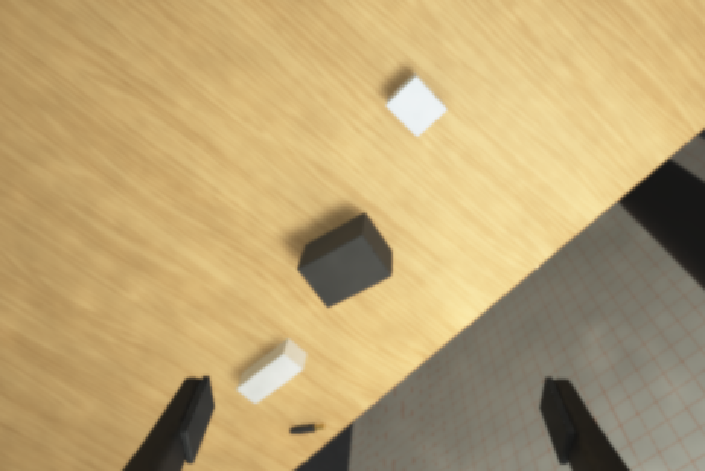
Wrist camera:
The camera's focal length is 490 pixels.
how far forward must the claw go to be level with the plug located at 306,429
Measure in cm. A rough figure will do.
25cm.
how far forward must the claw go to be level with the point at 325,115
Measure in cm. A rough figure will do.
26cm.
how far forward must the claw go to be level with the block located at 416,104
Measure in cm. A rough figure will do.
24cm.
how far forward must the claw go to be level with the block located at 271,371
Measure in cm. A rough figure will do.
24cm.
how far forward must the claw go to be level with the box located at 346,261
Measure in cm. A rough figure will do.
22cm.
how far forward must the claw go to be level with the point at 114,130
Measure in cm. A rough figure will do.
27cm.
